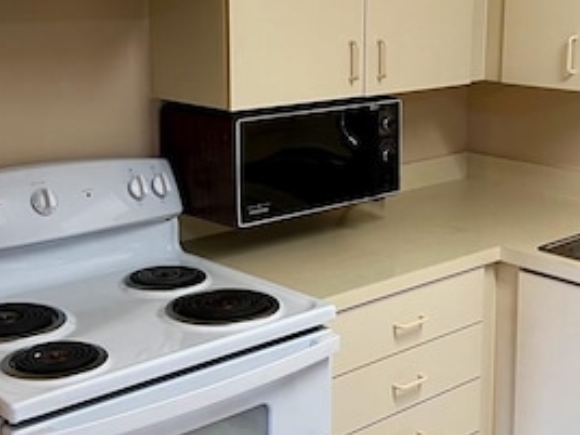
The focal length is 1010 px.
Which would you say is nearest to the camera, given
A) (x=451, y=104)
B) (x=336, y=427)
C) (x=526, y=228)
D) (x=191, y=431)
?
(x=191, y=431)

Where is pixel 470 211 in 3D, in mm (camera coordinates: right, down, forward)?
(532, -19, 2958)

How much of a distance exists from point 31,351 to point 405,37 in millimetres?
1282

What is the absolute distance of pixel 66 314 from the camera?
2.12m

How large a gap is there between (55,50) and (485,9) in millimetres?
1225

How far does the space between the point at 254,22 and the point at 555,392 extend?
1195 mm

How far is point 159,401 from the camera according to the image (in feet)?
6.12

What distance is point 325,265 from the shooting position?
2.46m

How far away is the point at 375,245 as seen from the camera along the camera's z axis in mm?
2613

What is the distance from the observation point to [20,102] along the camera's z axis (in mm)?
2316

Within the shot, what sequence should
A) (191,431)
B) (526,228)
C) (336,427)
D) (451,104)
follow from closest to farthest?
(191,431)
(336,427)
(526,228)
(451,104)

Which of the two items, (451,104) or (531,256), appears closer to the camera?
(531,256)

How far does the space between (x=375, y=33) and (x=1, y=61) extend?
0.91 m

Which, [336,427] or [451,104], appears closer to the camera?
[336,427]

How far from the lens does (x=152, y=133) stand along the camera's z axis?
2.56m

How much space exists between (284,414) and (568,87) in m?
1.26

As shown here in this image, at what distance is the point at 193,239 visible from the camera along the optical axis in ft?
8.72

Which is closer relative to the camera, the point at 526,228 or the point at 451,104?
the point at 526,228

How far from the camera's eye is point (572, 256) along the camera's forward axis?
2.52 m

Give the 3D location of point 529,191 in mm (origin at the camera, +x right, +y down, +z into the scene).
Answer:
(763, -83, 3193)

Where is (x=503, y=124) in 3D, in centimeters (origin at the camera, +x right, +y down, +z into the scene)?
(70, -30, 326)

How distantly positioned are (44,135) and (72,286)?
357 millimetres

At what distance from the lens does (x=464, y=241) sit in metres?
2.64
